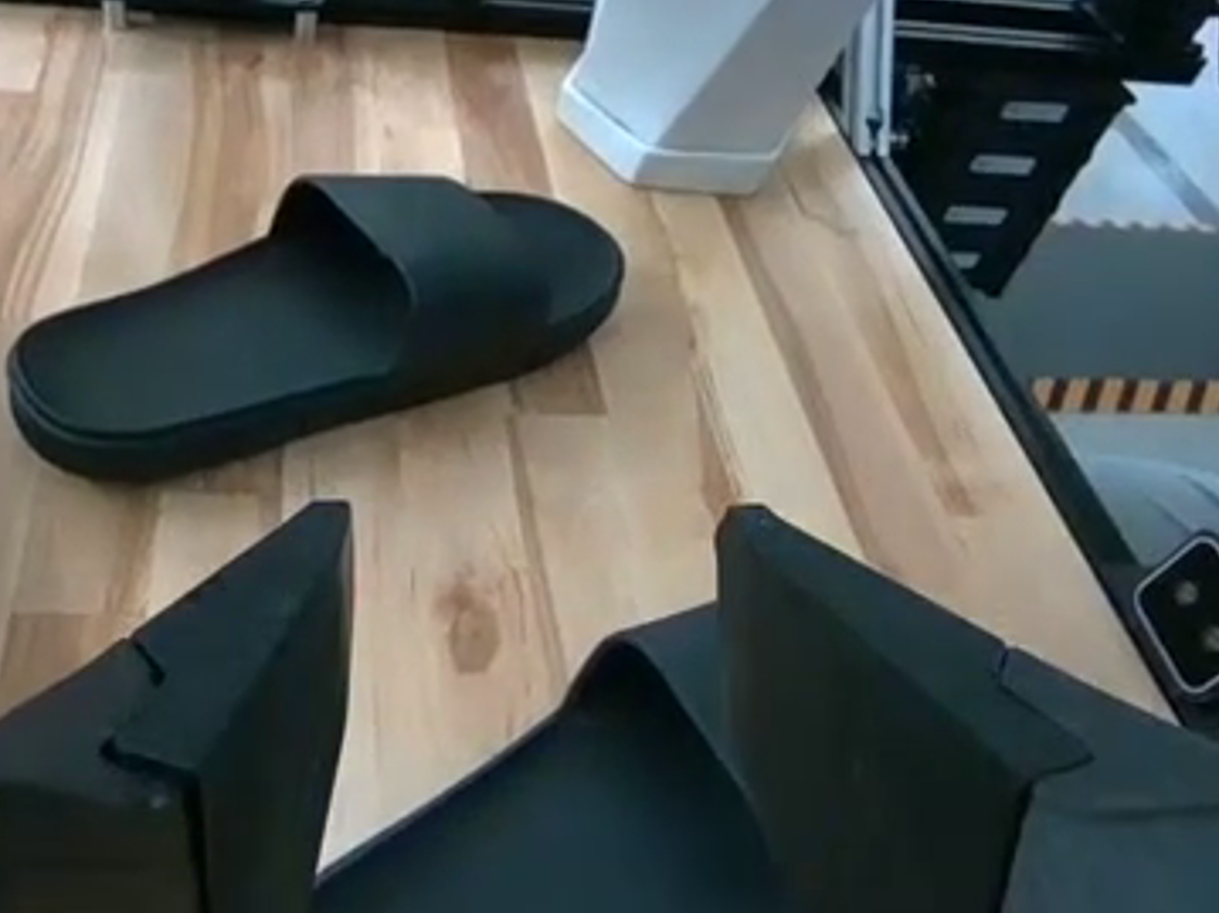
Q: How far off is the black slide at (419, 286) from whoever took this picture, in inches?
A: ~16.0 in.
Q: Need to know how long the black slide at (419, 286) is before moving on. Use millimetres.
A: ~254 mm.
